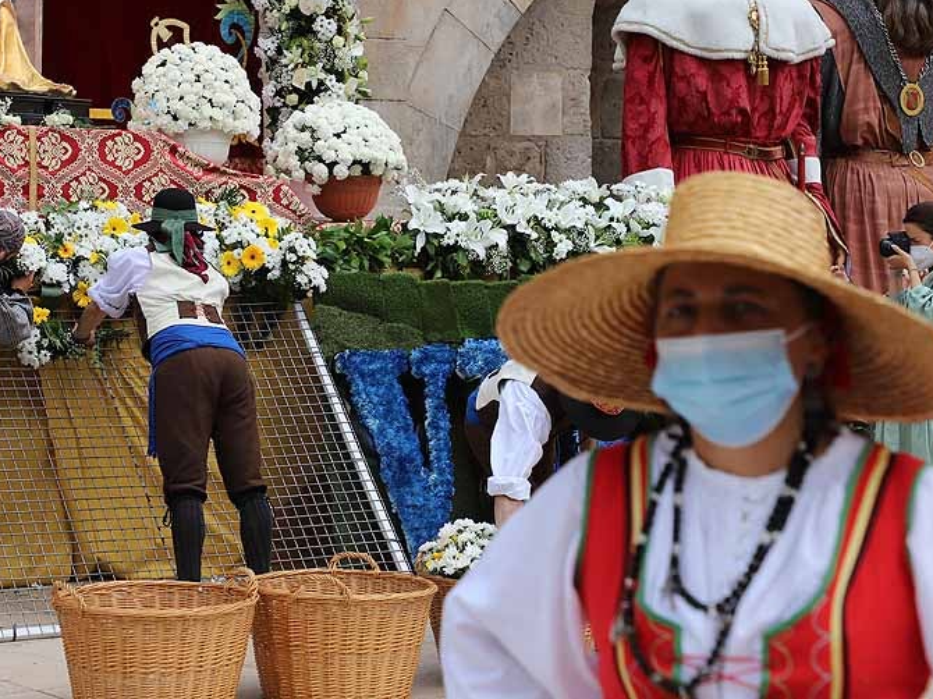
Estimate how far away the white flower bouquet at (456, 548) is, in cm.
613.7
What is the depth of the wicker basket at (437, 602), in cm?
608.2
